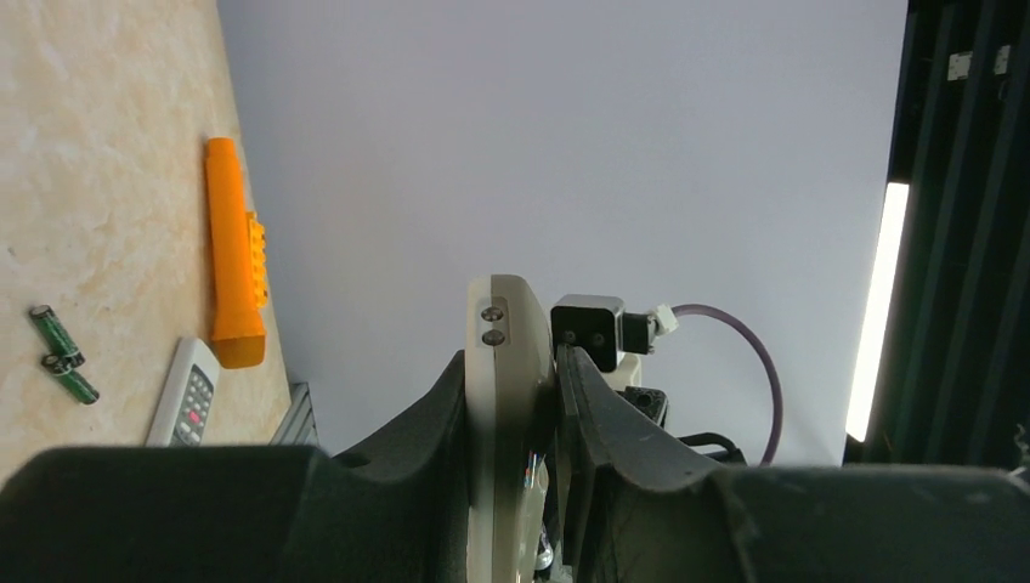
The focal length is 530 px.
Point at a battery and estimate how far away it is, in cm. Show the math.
Pixel: (62, 345)
Edge pixels: (36, 307), (77, 367)
Apparent size = √((77 - 36)² + (367 - 307)²) = 73 px
Real size ≈ 4.3 cm
Depth = focal length × real size / apparent size = 530 × 4.3 / 73 = 31.2 cm
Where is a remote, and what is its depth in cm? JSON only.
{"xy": [184, 407], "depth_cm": 42.6}
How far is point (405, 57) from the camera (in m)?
0.683
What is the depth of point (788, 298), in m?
0.863
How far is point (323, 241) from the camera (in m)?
0.739
